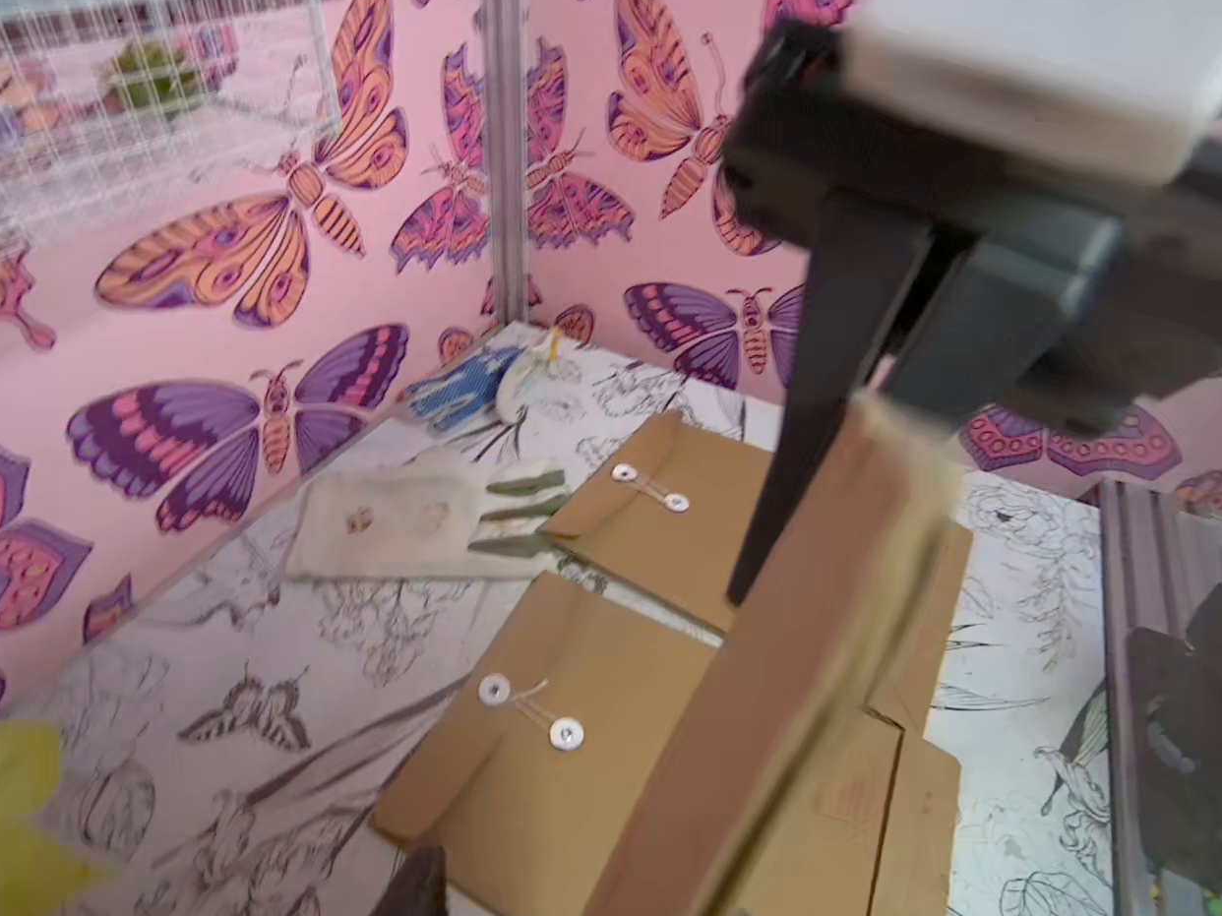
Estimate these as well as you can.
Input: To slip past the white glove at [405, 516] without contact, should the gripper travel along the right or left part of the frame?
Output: right
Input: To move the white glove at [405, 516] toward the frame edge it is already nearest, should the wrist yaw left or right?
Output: right
